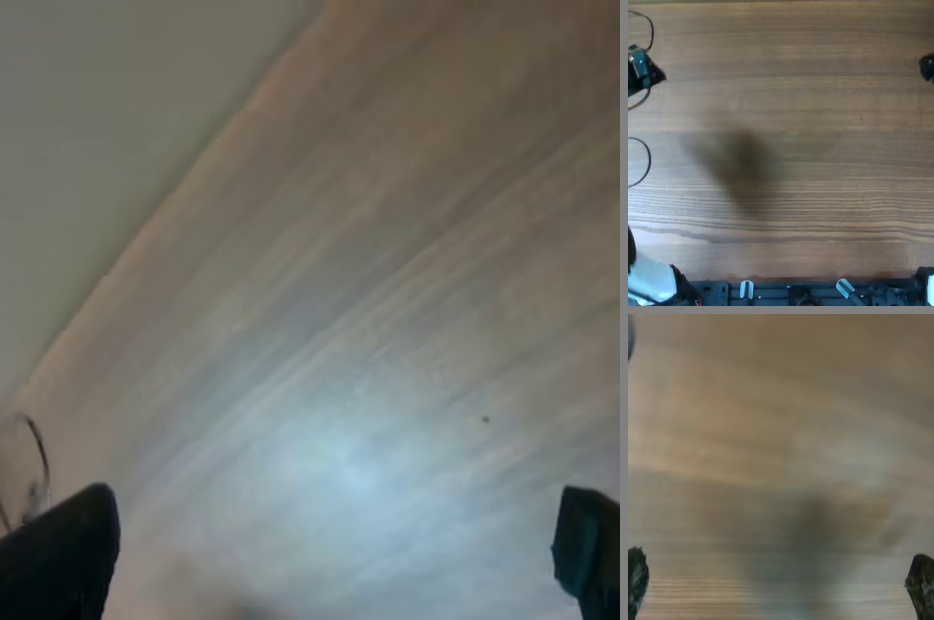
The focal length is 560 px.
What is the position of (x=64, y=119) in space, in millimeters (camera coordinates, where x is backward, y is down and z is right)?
(-466, -155, -199)

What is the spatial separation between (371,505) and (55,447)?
462mm

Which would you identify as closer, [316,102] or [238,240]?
[316,102]

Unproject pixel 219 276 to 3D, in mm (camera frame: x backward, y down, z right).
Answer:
(-524, -31, -82)

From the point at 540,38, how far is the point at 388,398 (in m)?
0.26

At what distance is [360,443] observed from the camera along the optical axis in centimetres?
41.3

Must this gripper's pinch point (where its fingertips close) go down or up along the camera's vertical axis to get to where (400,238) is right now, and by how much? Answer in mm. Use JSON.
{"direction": "up", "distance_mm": 86}

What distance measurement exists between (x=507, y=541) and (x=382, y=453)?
101 millimetres

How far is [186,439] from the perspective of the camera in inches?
21.34

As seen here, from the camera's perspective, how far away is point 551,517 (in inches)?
12.67

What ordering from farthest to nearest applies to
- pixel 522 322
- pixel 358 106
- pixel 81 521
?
1. pixel 358 106
2. pixel 522 322
3. pixel 81 521

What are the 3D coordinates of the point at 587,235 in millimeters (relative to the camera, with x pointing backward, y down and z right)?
(-318, -44, 164)

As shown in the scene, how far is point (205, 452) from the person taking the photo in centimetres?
52.3

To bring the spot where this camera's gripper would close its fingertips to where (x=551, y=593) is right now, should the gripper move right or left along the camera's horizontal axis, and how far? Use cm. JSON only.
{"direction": "right", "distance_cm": 13.7}

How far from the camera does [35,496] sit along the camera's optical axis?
72.9cm

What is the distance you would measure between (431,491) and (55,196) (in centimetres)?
42.1

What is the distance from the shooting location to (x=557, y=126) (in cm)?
33.2

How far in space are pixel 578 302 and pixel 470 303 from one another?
0.07m

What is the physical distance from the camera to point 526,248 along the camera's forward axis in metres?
0.34

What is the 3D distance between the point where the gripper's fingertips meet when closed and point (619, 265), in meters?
0.28

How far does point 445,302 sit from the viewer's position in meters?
0.38

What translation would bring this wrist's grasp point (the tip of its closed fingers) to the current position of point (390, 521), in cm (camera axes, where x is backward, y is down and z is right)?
(-29.8, 11.5, 5.1)

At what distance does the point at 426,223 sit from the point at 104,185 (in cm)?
32.2

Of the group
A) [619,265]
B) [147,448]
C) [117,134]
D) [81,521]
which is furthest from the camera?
[147,448]

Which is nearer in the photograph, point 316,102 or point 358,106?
point 358,106

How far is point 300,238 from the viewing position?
0.46 meters
